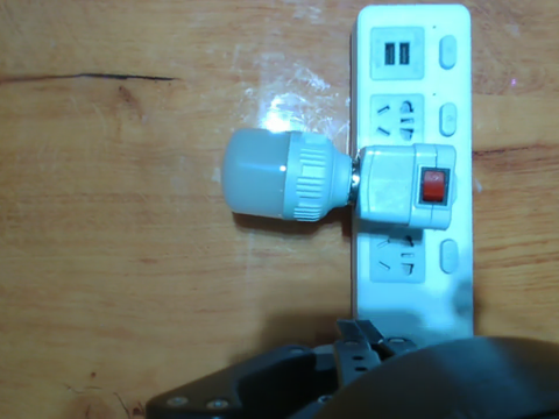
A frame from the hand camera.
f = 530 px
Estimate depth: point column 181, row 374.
Approximately 35.8 centimeters
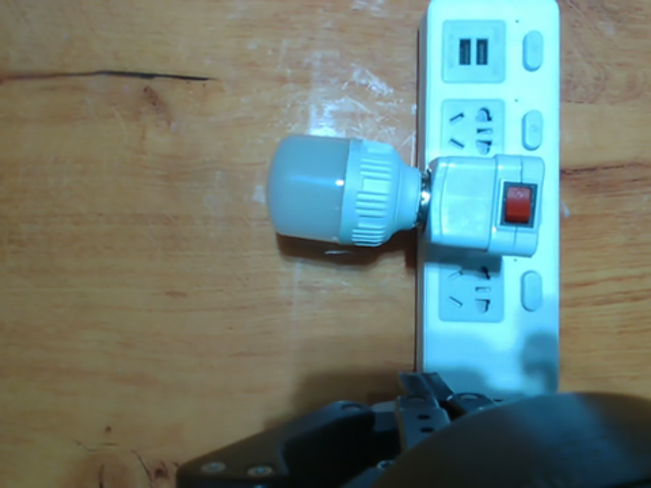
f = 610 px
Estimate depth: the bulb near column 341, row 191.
Approximately 26.6 centimeters
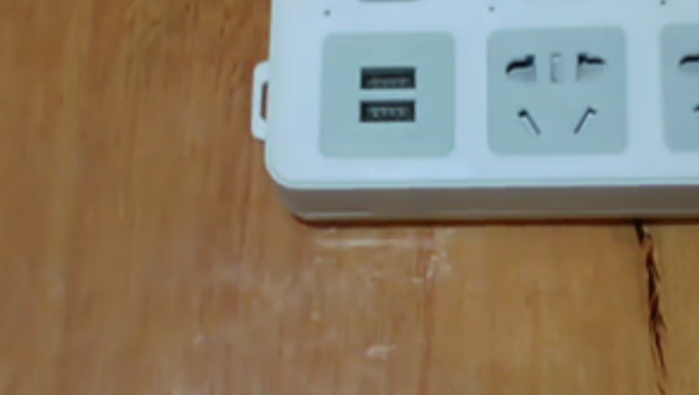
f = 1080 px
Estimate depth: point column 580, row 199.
Approximately 26.9 centimeters
